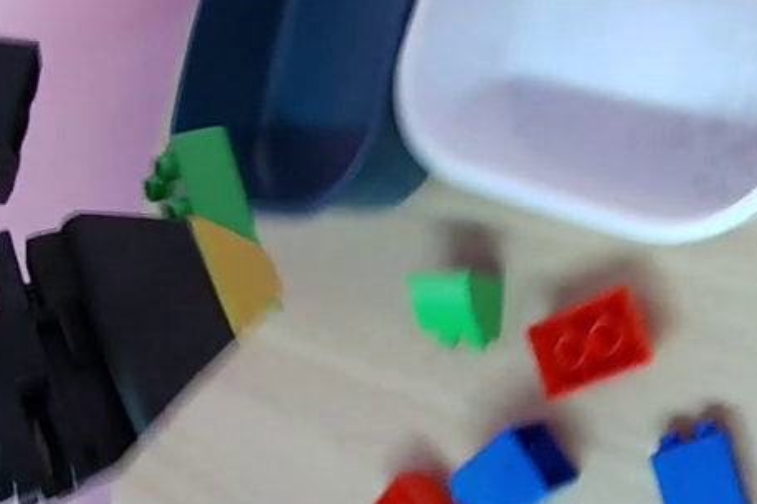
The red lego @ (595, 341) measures 3.1cm across.
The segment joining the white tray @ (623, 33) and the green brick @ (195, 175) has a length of 19.1cm.
